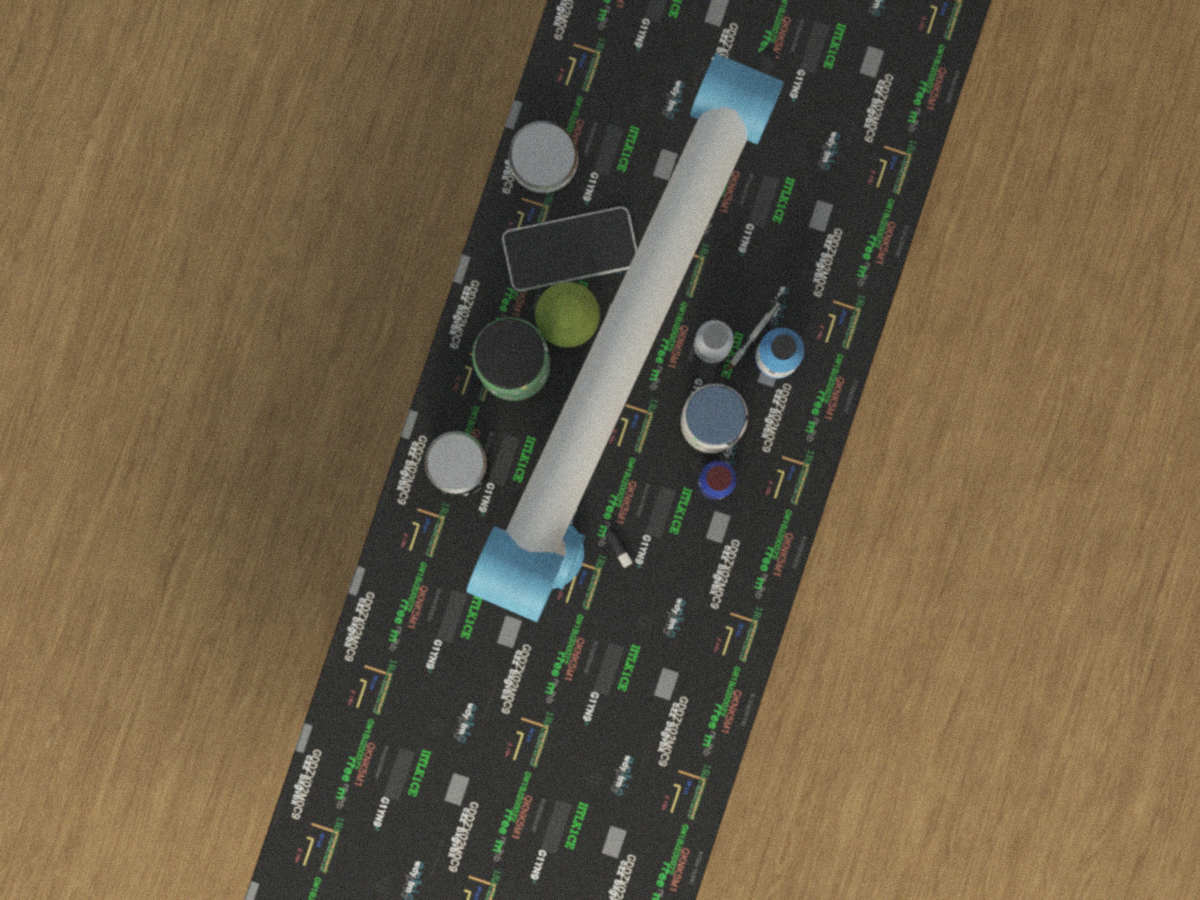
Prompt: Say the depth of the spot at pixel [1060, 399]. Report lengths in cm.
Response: ~436 cm.

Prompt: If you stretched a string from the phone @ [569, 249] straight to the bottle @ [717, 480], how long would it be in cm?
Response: ~35 cm.

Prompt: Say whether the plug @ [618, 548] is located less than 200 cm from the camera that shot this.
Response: Nope.

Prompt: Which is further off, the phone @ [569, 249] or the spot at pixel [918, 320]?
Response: The spot at pixel [918, 320].

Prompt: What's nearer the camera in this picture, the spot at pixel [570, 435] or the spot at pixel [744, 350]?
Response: The spot at pixel [570, 435].

